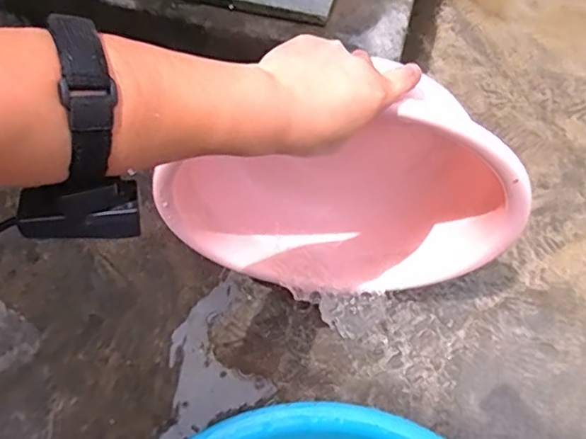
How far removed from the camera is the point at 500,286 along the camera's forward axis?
801 millimetres

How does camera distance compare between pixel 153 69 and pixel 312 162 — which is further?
pixel 312 162

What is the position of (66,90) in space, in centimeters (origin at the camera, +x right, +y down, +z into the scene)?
(-10.9, -6.2, 27.2)

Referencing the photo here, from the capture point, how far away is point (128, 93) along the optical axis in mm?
295

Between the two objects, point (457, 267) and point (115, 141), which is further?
point (457, 267)

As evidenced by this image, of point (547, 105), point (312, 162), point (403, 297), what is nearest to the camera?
point (312, 162)

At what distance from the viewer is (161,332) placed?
758 mm

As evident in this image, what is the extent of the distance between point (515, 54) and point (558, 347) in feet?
1.836

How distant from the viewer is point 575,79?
39.84 inches

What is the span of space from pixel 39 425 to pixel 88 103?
1.819ft

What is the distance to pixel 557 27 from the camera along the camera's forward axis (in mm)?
1085

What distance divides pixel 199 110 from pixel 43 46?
83mm

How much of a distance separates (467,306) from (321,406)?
0.314 m

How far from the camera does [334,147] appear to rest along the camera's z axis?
403 millimetres

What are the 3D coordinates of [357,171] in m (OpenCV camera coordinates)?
(0.080, -0.060, 0.708)

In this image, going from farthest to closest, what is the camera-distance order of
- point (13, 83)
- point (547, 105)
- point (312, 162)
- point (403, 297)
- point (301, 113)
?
1. point (547, 105)
2. point (403, 297)
3. point (312, 162)
4. point (301, 113)
5. point (13, 83)

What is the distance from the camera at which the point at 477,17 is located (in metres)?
1.100

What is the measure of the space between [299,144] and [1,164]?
17.6 cm

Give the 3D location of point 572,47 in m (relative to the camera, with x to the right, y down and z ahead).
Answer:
(0.522, -0.322, 1.056)

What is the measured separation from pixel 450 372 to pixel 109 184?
55.3cm

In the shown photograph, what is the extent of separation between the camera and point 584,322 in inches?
30.38

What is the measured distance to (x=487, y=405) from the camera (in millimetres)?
713
